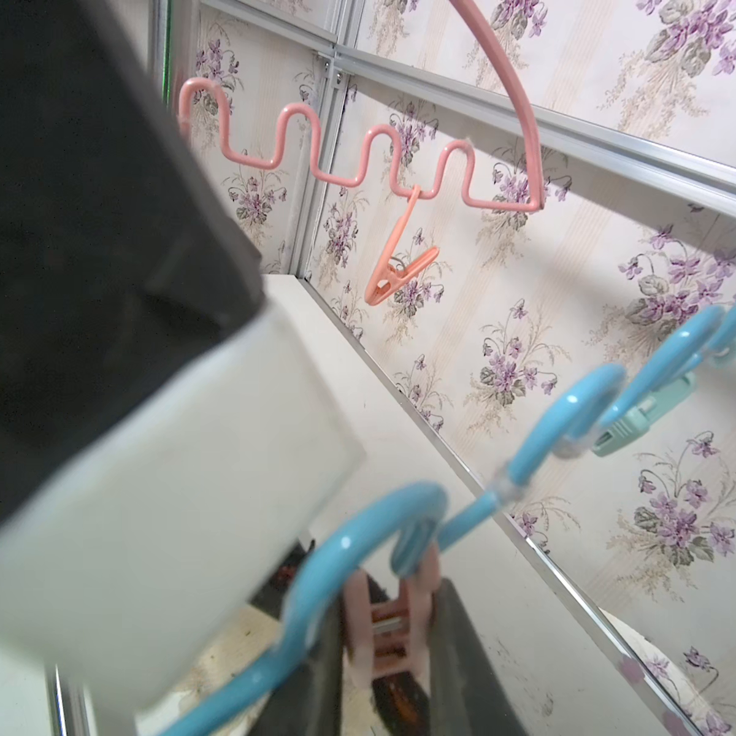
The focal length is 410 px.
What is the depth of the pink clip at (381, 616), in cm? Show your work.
True size ~ 1.8 cm
Edges: (345, 620), (431, 612)
Size in the image = sqrt((431 - 345)**2 + (620 - 612)**2) = 86 px
Distance = focal length * true size / size in the image = 410 * 1.8 / 86 = 8.6 cm
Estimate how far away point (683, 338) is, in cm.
9.0
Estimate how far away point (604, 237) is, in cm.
45.2
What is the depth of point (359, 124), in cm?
73.1
